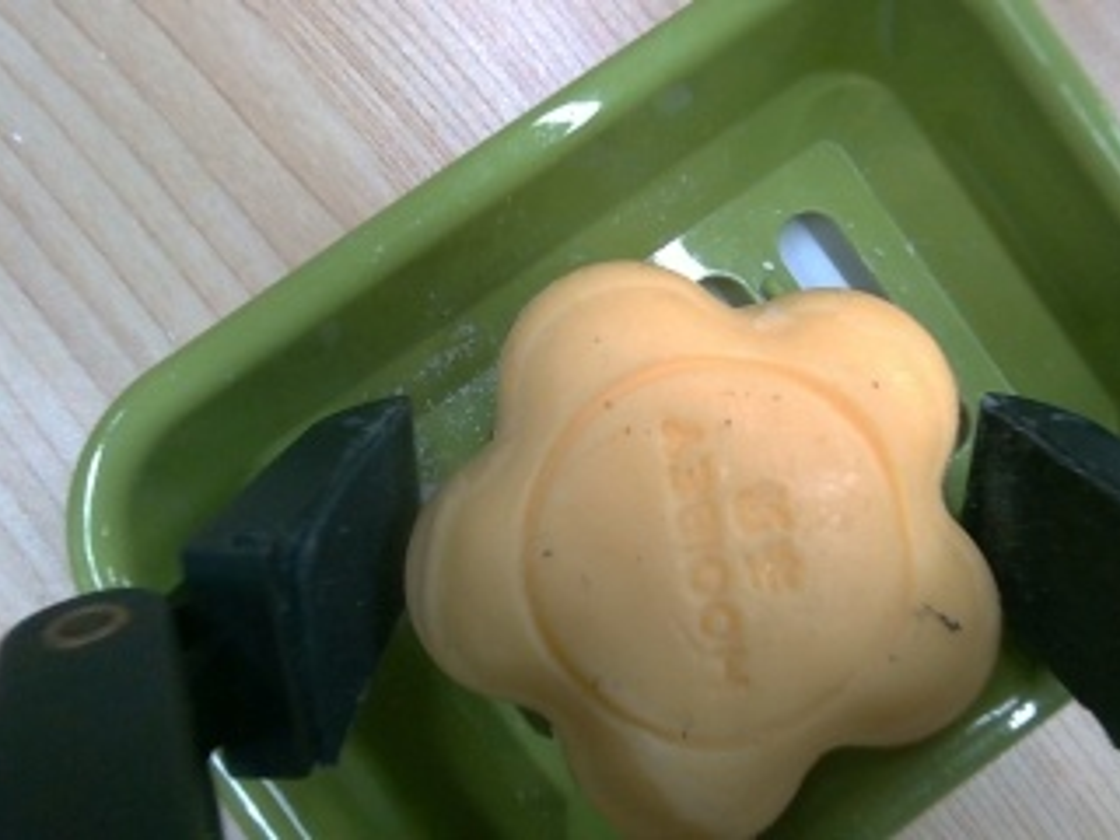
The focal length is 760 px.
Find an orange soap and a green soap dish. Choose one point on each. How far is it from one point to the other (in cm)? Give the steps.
Orange soap: at (705, 540), depth ≈ 6.6 cm
Green soap dish: at (173, 435), depth ≈ 8.2 cm
Offset across the image ≈ 5.7 cm
Depth offset = 8.2 - 6.6 = 1.6 cm
Total distance = sqrt(offset across the image^2 + depth offset^2) = sqrt(5.7^2 + 1.6^2) = 5.9 cm
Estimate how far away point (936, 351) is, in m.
0.077
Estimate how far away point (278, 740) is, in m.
0.067
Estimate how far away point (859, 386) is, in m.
0.071
